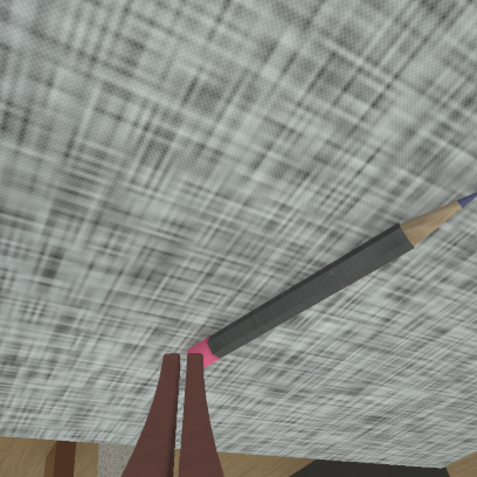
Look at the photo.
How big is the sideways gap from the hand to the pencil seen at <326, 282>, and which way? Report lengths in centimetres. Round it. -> right by 5 centimetres
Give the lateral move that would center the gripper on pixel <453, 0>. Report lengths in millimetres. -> right by 70 millimetres
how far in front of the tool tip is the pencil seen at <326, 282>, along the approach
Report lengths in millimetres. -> about 25 millimetres
